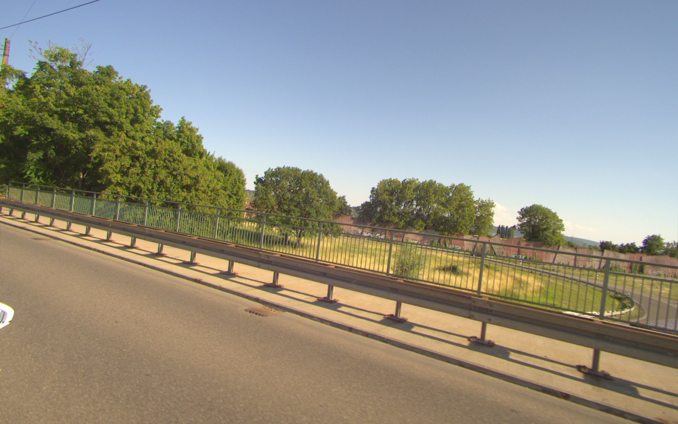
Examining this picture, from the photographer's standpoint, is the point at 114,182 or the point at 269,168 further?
the point at 269,168

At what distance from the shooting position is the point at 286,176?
6384cm

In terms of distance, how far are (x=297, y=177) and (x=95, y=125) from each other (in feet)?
130

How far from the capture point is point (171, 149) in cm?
2305

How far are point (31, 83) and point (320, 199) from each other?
4442cm

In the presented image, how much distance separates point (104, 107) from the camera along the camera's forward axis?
23.2 meters

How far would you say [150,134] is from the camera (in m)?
25.6

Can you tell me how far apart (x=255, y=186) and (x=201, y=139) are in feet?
130

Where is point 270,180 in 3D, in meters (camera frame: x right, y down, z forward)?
(-13.00, -7.36, 64.45)

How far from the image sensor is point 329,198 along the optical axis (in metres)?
65.5

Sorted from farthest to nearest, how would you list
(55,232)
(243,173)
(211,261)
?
1. (243,173)
2. (55,232)
3. (211,261)

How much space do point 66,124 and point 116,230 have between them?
59.0 feet

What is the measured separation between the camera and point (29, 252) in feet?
25.7

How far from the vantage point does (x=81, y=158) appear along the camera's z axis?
80.1 ft

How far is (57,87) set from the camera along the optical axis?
23040 millimetres

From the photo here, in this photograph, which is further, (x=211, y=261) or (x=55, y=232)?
(x=55, y=232)

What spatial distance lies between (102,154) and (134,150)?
1880mm

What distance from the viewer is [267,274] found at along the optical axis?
824 cm

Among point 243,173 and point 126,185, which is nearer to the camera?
point 126,185

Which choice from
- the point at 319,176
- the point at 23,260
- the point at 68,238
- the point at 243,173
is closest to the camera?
the point at 23,260

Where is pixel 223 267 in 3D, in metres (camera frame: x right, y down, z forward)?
(-2.85, 1.07, 8.46)

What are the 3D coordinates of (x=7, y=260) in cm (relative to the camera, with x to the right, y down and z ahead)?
(-642, 72, 672)

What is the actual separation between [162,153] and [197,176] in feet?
8.12
